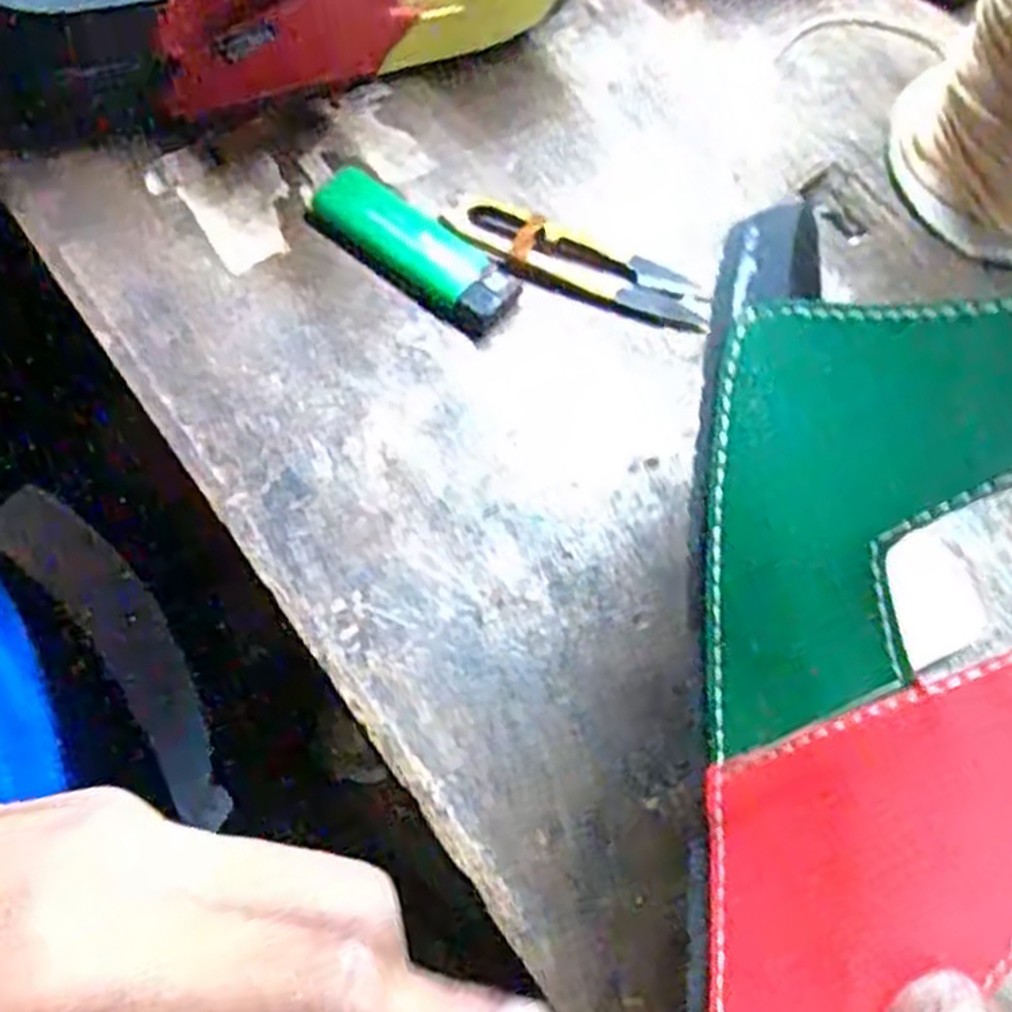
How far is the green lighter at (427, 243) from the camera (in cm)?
37.2
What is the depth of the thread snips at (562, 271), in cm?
37.6
